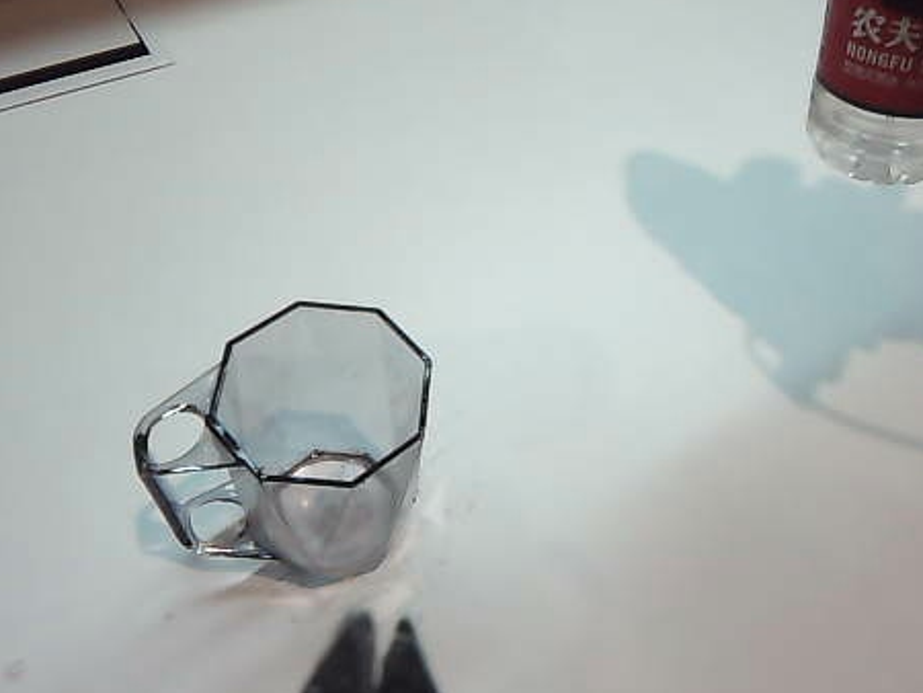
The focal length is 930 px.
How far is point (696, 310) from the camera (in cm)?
50.7
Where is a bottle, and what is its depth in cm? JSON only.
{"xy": [913, 13], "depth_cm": 32.4}
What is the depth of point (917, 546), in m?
0.430
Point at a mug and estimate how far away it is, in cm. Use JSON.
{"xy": [325, 433], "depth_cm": 42.2}
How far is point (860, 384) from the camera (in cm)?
48.6
